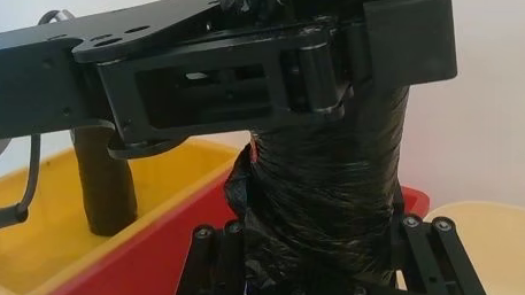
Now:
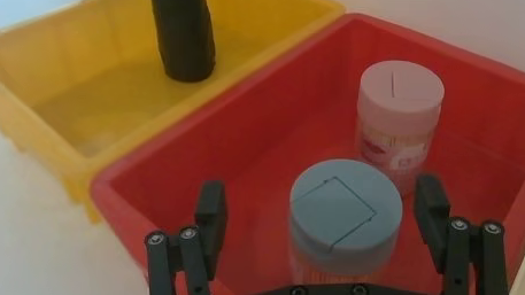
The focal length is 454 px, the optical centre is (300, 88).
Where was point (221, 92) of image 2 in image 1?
[141, 229]
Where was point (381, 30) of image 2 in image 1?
hidden
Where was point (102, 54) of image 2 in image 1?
[29, 221]
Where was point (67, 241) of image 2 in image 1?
out of view
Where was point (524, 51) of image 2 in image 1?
hidden
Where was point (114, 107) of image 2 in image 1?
[39, 268]
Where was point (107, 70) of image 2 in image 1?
[32, 236]
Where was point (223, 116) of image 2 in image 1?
[144, 249]
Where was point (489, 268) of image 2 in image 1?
on the gripper
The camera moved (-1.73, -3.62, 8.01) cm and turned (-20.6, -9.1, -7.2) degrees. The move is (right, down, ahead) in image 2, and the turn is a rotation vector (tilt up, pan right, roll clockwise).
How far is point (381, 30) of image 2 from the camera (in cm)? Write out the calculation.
Same point in image 1: hidden, so can't triangulate
Estimated depth ≈ 35.2 cm
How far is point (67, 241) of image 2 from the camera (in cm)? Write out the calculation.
Same point in image 1: out of view, so can't triangulate
Estimated depth ≈ 27.0 cm
